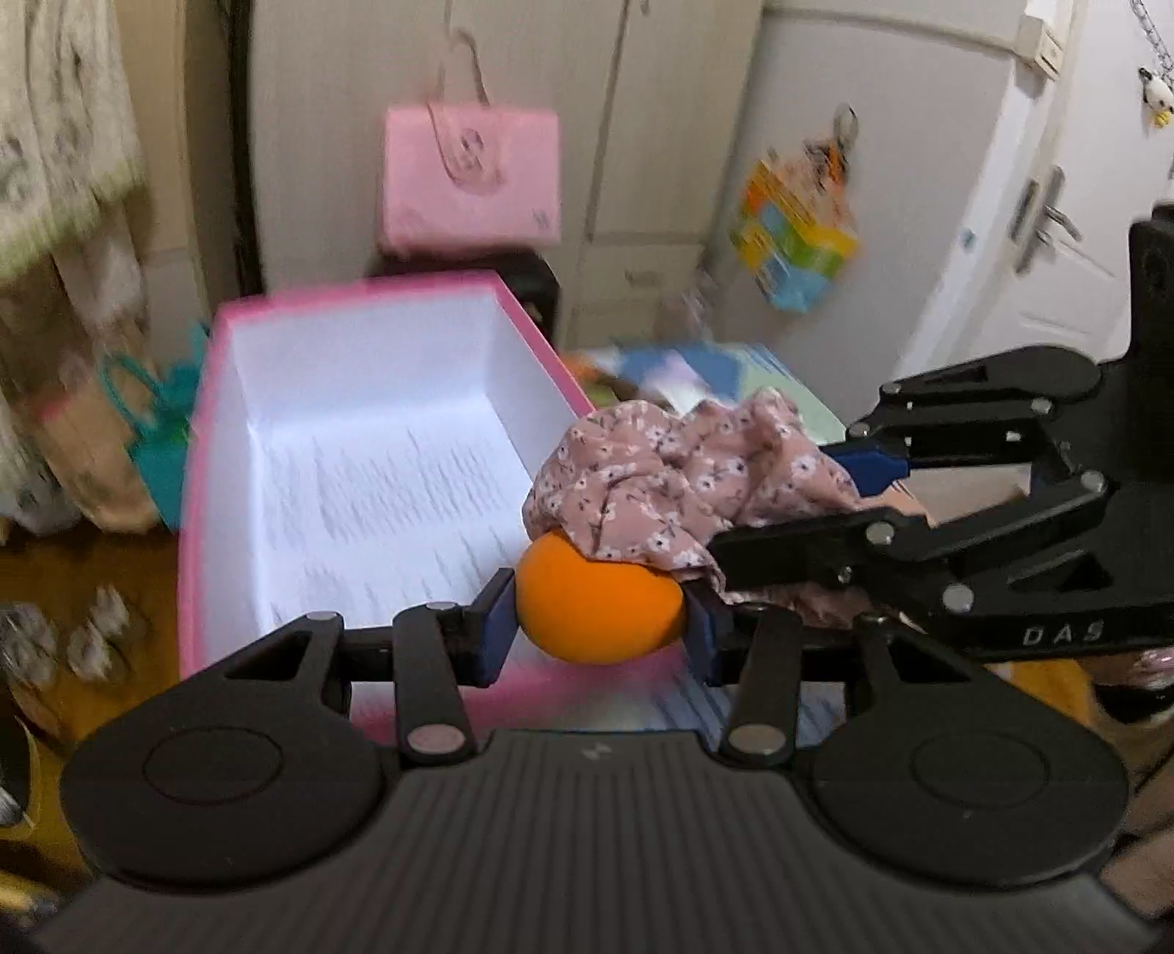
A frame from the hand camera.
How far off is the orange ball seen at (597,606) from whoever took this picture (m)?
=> ~0.13 m
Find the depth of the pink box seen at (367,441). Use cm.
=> ~39 cm
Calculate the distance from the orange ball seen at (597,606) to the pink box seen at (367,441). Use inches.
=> ~12 in
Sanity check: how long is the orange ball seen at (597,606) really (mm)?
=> ~46 mm
